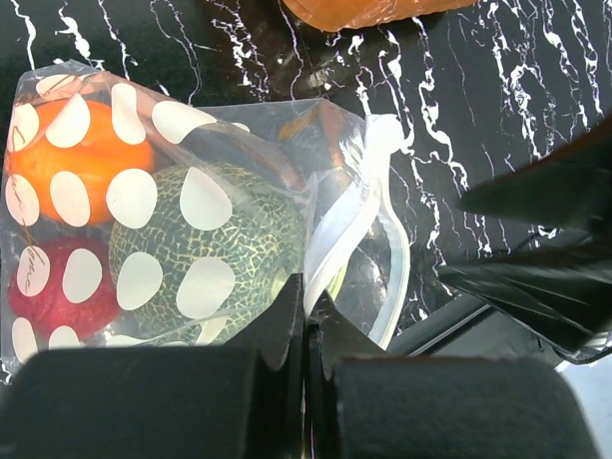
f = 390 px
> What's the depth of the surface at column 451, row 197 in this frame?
0.421 meters
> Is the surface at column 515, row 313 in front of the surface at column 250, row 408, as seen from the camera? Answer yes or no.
No
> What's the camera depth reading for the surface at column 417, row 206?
0.404 meters
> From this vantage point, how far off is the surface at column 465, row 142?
0.426 meters
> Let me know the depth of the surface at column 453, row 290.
0.427 meters
